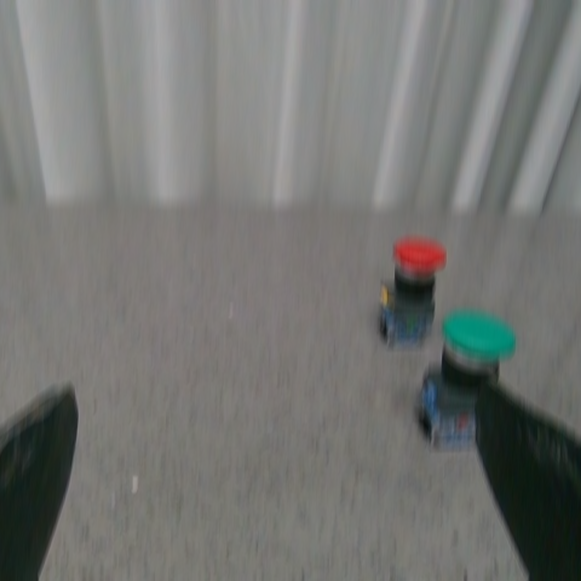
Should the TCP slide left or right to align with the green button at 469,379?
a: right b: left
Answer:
a: right
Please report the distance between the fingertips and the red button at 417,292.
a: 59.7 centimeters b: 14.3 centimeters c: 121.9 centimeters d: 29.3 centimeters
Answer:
d: 29.3 centimeters
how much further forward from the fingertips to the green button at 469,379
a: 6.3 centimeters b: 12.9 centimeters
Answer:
b: 12.9 centimeters
